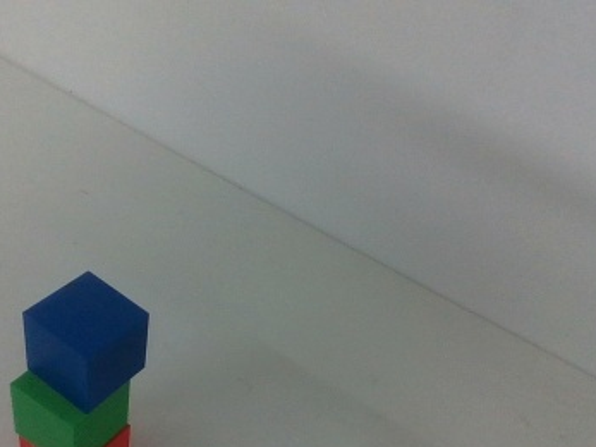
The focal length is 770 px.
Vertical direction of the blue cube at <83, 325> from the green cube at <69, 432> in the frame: up
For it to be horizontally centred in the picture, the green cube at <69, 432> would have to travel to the right.
